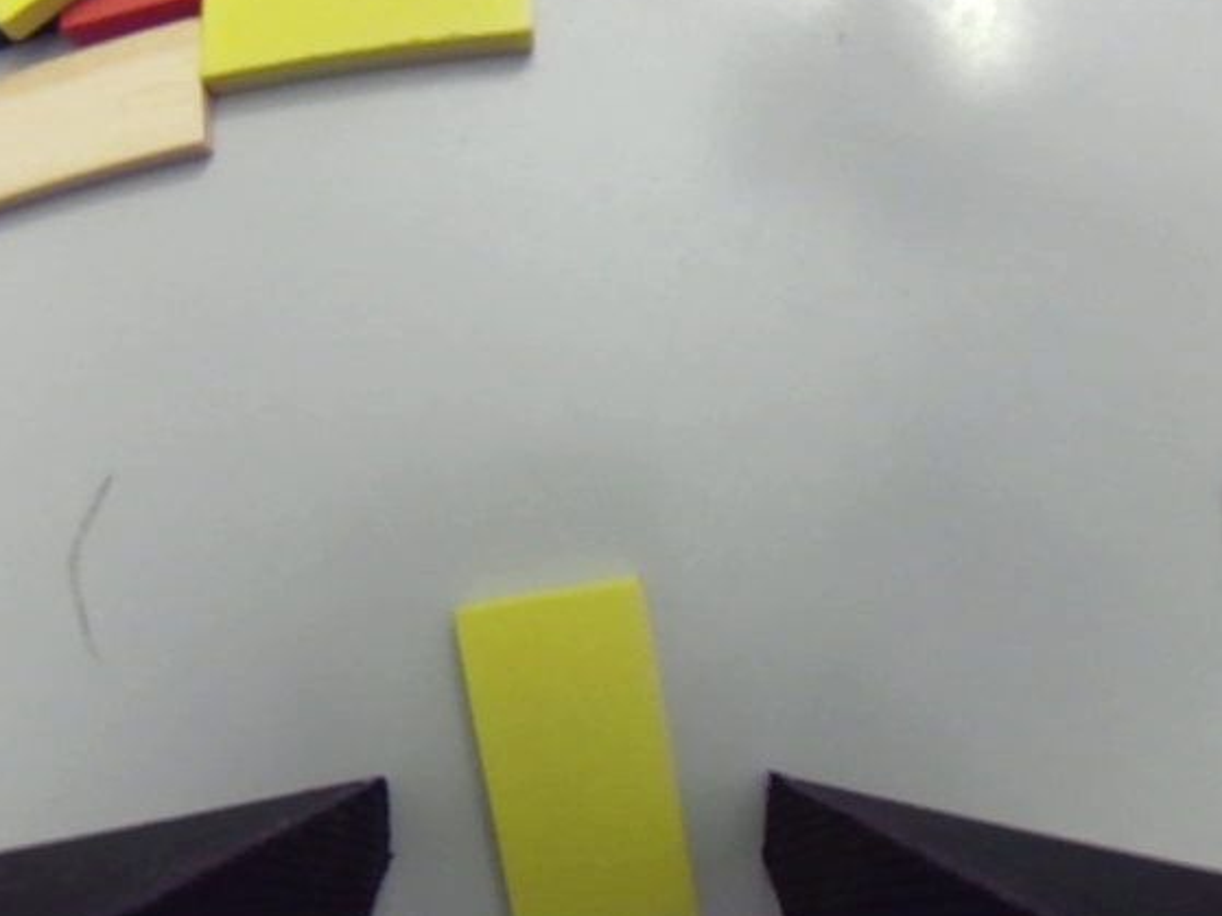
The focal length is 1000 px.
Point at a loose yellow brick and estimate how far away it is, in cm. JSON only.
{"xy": [571, 761], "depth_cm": 11.1}
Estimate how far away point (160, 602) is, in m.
0.114
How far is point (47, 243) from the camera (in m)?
0.113
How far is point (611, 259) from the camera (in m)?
0.113
